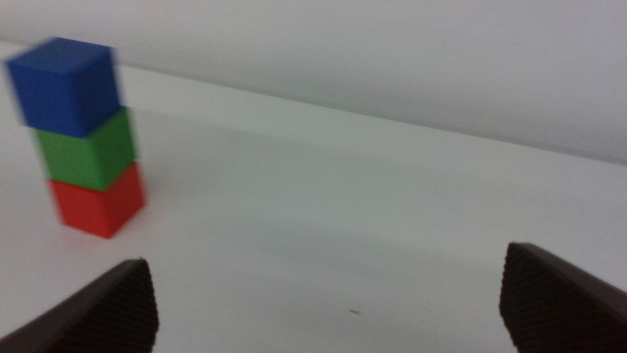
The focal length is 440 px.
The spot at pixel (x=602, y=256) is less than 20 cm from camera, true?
Nope.

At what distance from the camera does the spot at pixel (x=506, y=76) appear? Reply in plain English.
58 cm, roughly.

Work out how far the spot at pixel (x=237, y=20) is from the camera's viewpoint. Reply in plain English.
Depth: 63 cm.

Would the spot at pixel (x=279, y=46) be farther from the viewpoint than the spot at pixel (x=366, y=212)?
Yep.

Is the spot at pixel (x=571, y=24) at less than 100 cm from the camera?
Yep.

